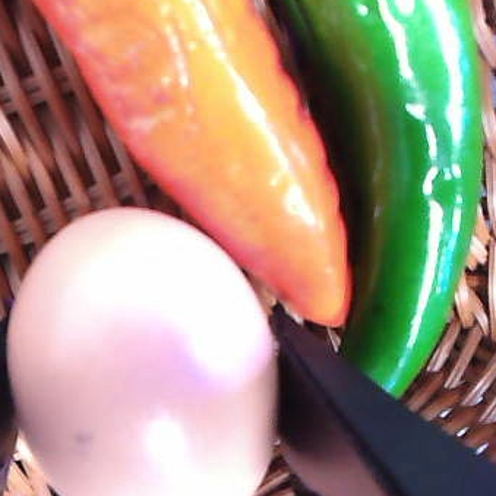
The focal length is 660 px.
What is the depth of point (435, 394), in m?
0.155
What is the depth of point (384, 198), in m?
0.121
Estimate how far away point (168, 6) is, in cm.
10.0
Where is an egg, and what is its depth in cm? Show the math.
Location: (142, 359)
Endpoints: (8, 364), (275, 364)
Span in pixels = 275 - 8 = 267 px
Actual span ~ 4.1 cm
Distance from the camera = focal length * actual span / span in pixels = 660 * 4.1 / 267 = 10.1 cm
